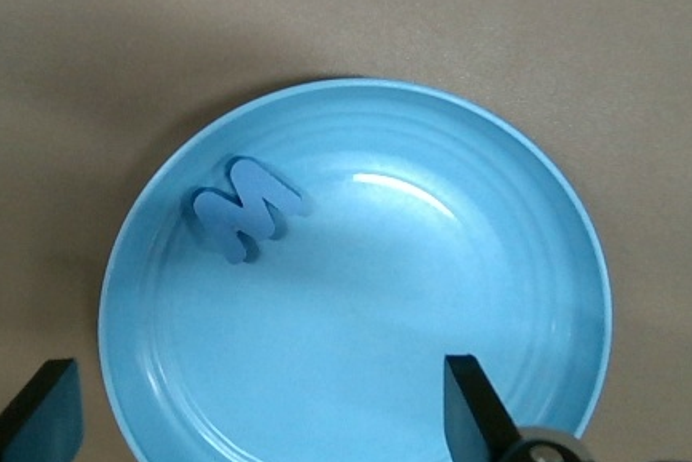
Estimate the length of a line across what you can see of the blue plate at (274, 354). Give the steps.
Actual size ≈ 19.3 cm
Edges: (101, 300), (609, 300)
Apparent size = 609 − 101 = 508 px
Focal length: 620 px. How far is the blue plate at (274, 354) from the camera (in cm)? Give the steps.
Depth = focal length × actual size / apparent size = 620 × 19.3 / 508 = 23.6 cm
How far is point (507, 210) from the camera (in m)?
0.249
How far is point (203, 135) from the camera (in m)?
0.223
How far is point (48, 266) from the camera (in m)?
0.253
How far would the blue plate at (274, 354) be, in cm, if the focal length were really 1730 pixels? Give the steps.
Depth = focal length × actual size / apparent size = 1730 × 19.3 / 508 = 65.7 cm
